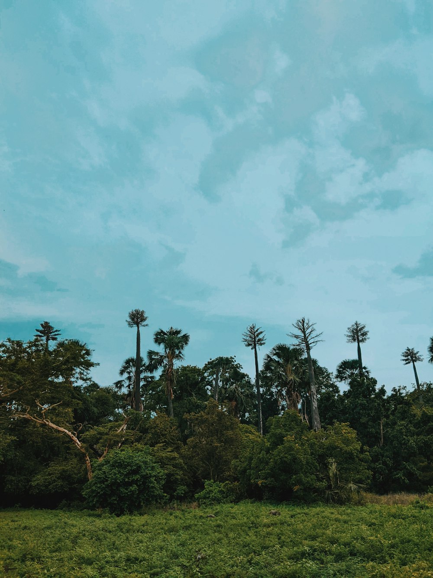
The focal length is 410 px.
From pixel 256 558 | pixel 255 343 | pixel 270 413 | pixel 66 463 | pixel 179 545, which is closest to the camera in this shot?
pixel 256 558

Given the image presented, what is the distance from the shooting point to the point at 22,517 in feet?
63.3

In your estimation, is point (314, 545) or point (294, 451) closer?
point (314, 545)

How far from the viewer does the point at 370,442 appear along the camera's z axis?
30.2m

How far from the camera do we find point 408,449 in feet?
91.0

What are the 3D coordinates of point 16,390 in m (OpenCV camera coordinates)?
(-11.35, 5.78, 23.14)

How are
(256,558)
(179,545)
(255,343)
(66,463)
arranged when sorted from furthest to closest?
(255,343)
(66,463)
(179,545)
(256,558)

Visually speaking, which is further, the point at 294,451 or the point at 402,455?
the point at 402,455

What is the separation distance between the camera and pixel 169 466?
23.2 meters

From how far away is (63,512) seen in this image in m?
21.0

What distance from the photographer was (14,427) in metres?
26.4

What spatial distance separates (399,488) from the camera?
91.1 ft

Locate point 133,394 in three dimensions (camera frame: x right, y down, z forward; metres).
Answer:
(-9.37, 11.88, 45.81)

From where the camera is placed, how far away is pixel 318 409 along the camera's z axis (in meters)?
36.0

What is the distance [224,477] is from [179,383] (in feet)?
55.7

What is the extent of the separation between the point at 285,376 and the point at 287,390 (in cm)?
125

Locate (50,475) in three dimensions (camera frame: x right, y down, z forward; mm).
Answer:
(-9804, 10938, 24000)

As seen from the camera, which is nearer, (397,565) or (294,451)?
(397,565)

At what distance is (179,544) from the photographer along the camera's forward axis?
39.8ft

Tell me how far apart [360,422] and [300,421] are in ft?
39.0

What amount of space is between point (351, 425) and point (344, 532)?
2152 cm

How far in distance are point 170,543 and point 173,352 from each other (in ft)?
84.0

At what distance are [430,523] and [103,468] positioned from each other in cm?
1552
